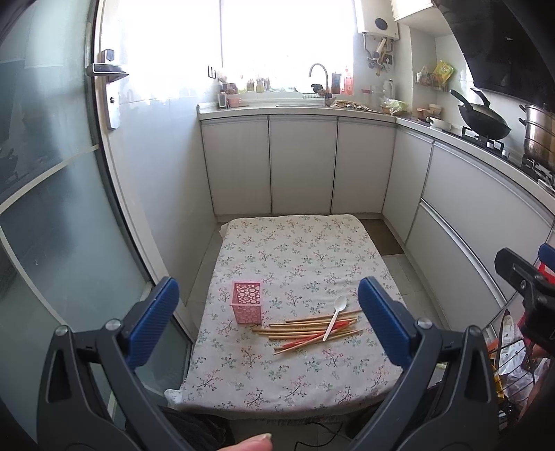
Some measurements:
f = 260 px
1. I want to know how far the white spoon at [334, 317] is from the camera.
48.6cm
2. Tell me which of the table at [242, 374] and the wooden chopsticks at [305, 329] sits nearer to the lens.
the table
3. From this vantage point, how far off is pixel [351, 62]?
125.9cm
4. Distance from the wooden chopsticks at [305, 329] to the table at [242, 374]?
19.4cm
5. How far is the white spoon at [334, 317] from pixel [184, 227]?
74.7cm
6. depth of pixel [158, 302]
7.5cm
